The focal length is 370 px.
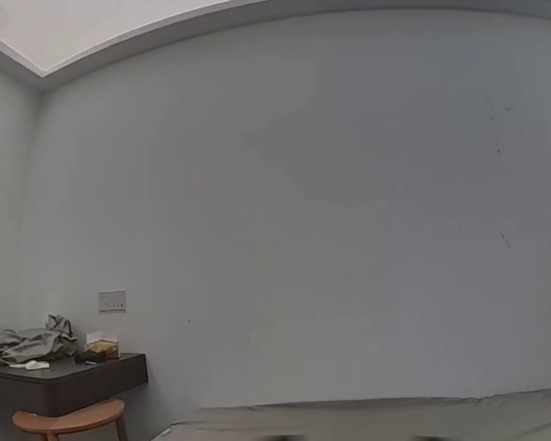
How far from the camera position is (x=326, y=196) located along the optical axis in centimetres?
152.4

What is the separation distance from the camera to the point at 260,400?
143.3cm

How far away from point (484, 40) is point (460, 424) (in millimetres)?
1726

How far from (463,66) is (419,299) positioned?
3.635 ft

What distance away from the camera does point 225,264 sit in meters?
1.586

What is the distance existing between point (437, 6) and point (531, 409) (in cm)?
190.2

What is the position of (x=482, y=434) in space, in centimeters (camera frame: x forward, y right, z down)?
(83.7, 60.2, 63.7)

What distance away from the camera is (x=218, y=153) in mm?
1701

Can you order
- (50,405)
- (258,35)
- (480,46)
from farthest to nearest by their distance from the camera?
1. (258,35)
2. (480,46)
3. (50,405)

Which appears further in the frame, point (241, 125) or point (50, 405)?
point (241, 125)

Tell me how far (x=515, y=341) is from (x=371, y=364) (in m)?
0.615

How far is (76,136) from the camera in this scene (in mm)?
2004

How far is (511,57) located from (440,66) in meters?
0.378

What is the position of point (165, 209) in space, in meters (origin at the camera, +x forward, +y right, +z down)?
(1.719, -0.521, -0.061)

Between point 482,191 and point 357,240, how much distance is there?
22.47 inches

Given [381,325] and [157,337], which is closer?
[381,325]

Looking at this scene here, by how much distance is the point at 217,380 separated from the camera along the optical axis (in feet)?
4.925

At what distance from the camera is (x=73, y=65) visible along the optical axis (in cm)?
199.4

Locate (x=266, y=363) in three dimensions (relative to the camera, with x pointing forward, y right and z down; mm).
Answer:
(1457, -53, 590)

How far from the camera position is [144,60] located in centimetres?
197.3

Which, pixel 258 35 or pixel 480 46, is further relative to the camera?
pixel 258 35

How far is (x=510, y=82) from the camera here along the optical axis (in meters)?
1.410

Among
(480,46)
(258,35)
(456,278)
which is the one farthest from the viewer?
(258,35)
